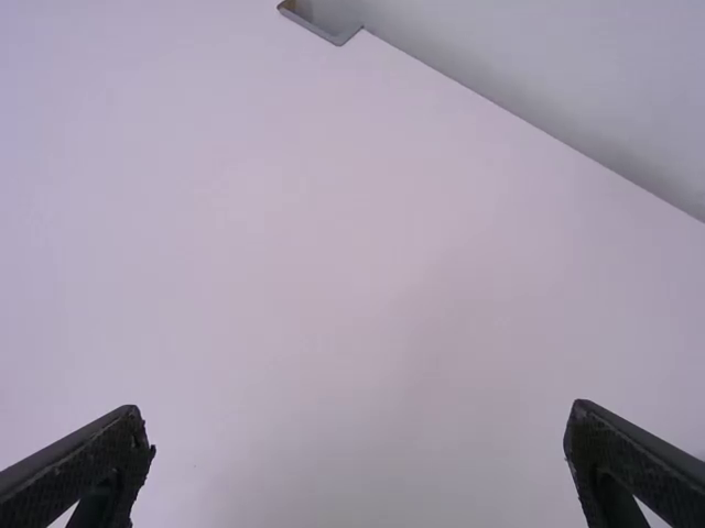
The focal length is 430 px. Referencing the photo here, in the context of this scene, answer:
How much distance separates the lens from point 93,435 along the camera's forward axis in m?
0.08

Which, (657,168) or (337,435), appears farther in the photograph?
(657,168)

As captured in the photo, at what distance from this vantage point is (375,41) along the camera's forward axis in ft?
1.11

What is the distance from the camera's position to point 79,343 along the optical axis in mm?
213

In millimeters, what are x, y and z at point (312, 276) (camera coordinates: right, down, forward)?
(-24, 4, 245)

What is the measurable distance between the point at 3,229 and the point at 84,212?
0.04m

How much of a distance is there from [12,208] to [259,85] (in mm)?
169

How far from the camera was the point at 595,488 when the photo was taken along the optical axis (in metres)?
0.08

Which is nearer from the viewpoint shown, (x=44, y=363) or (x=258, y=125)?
(x=44, y=363)

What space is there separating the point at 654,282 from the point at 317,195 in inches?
8.77

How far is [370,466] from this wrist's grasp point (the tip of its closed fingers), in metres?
0.13

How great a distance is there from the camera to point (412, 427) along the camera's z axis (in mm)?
217

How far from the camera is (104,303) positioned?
22.3cm

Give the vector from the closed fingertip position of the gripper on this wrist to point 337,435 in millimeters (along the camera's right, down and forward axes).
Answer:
(-9, 46, 116)

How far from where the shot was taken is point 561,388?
9.27 inches

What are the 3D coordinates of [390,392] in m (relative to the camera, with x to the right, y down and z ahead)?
(0.019, 0.063, 0.223)

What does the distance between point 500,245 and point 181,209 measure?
195 mm

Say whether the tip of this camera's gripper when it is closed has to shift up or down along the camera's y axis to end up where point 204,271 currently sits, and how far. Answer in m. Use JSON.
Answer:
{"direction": "up", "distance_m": 0.034}

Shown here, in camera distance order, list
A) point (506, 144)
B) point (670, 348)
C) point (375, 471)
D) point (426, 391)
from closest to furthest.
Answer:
point (375, 471), point (426, 391), point (670, 348), point (506, 144)

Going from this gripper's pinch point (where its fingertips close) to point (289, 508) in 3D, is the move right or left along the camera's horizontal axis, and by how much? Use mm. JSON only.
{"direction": "left", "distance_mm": 30}

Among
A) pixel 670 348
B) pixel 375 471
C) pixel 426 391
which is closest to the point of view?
pixel 375 471

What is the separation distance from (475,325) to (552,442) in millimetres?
71

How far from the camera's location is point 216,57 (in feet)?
1.01

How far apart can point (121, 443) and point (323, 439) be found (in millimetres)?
135

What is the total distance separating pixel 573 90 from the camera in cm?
31.1

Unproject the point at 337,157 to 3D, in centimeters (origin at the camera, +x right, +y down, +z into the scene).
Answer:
(-1.1, -7.3, 28.4)

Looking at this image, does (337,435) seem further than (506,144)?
No
